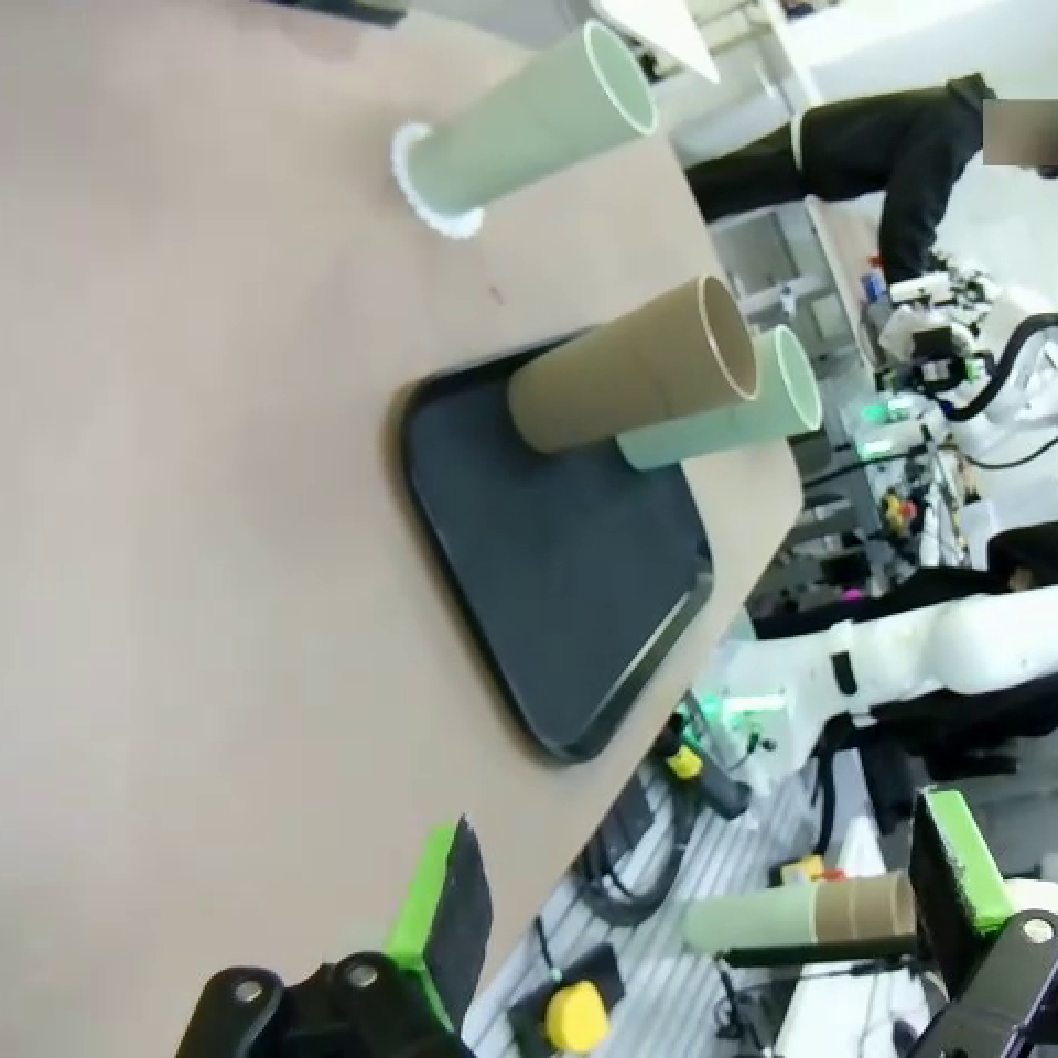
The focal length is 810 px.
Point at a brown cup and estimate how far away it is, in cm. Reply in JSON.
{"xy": [677, 358], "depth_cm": 47.5}
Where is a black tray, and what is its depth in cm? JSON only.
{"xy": [574, 552], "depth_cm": 57.4}
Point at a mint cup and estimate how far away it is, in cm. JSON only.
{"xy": [578, 100], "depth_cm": 43.6}
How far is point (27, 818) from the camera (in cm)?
21.5
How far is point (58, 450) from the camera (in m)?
0.26
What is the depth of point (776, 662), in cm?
102.5
